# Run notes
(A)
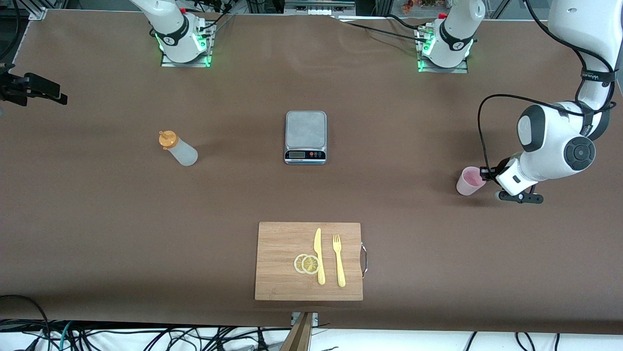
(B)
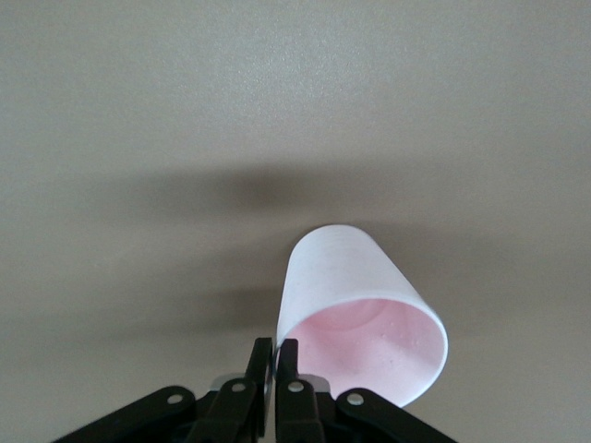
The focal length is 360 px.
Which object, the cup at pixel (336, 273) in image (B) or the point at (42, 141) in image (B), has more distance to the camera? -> point at (42, 141) in image (B)
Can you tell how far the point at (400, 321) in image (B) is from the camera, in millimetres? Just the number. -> 190
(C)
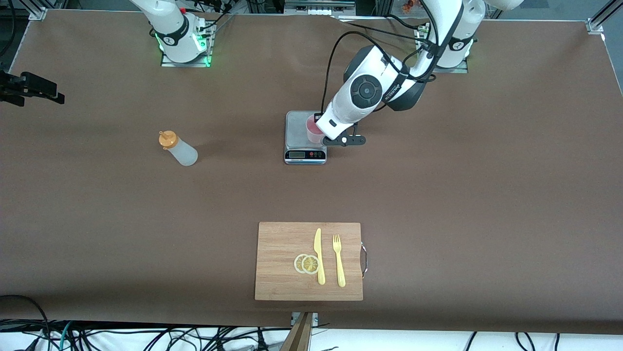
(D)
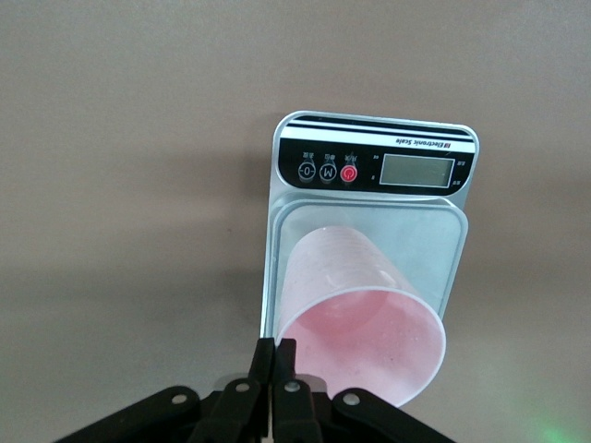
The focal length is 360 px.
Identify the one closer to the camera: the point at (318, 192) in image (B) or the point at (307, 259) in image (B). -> point at (307, 259) in image (B)
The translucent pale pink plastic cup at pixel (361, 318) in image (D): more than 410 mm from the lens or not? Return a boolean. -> false
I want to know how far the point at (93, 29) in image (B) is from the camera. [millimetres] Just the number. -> 188
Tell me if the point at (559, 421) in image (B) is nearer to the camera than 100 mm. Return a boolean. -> false
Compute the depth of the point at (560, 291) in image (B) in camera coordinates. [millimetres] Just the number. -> 243
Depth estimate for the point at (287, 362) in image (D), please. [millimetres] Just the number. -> 138
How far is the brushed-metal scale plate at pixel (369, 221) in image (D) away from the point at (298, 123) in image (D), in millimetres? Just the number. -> 83
